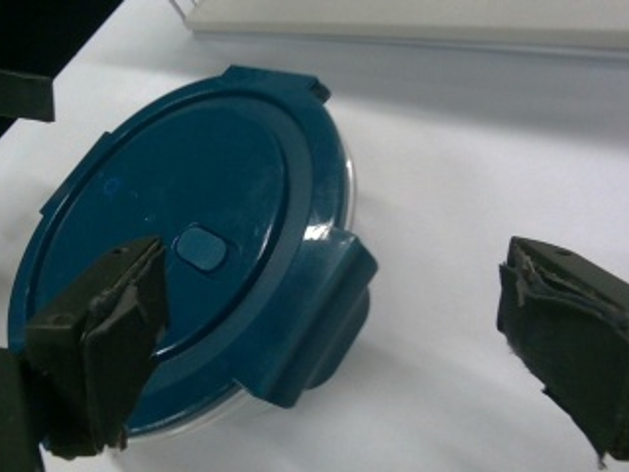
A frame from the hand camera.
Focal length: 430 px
Of the surface at (162, 162) and the surface at (0, 345), the more distant from the viewpoint is the surface at (0, 345).
The surface at (162, 162) lies at a distance from the surface at (586, 262) of about 147 mm.
The depth of the surface at (14, 288) is 169 mm.
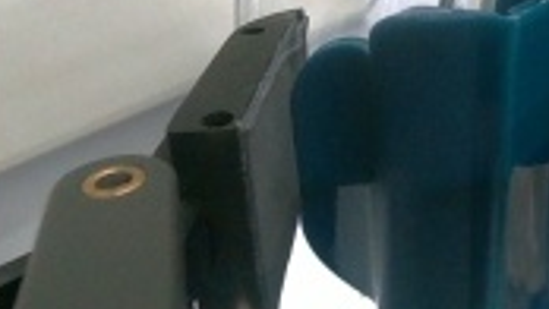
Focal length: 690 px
Of the surface at (541, 118) and the surface at (102, 256), the more distant from the viewpoint is the surface at (541, 118).
The surface at (541, 118) lies at a distance from the surface at (354, 269) of about 46 mm.
The depth of the surface at (468, 39) is 85 mm.
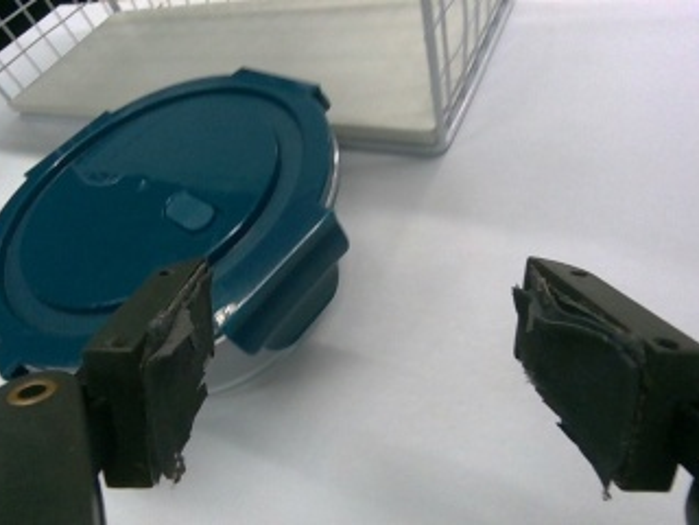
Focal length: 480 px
Of the surface at (27, 88) and the surface at (208, 171), the more distant from the viewpoint is the surface at (27, 88).
The surface at (60, 125) lies at a distance from the surface at (27, 88) of about 76 mm.
The depth of the surface at (510, 263) is 206 mm.
